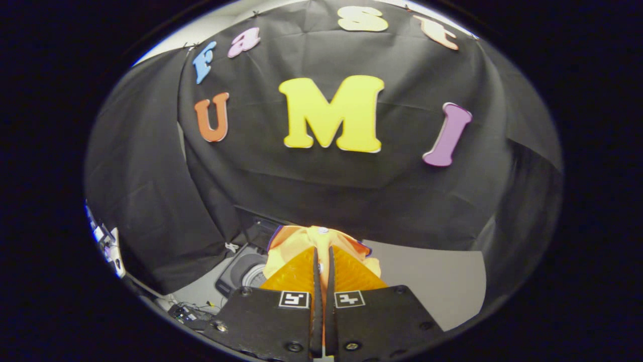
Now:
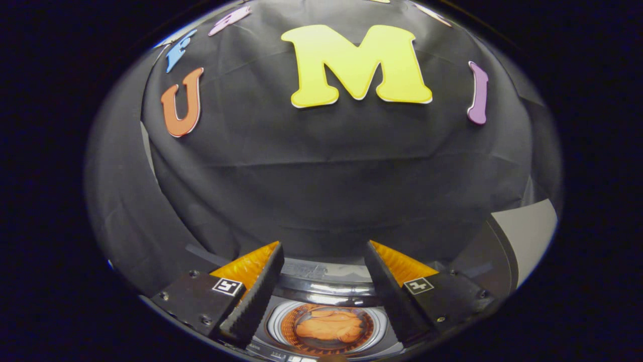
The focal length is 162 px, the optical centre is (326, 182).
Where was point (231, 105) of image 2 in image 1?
[248, 132]
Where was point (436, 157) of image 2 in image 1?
[385, 189]
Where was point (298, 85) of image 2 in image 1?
[288, 131]
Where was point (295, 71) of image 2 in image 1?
[287, 120]
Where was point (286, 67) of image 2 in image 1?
[283, 114]
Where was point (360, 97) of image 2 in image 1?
[326, 146]
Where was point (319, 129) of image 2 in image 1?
[301, 160]
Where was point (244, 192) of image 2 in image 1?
[253, 188]
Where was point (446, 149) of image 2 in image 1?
[395, 185]
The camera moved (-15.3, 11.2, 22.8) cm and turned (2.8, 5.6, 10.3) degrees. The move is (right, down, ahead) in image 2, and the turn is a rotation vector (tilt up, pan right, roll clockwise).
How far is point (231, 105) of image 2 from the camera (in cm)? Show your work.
Match in image 1: (248, 132)
Lens distortion: too large to triangulate
Depth: about 37.1 cm
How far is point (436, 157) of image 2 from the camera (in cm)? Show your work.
Match in image 1: (385, 189)
Lens distortion: too large to triangulate
Depth: about 39.5 cm
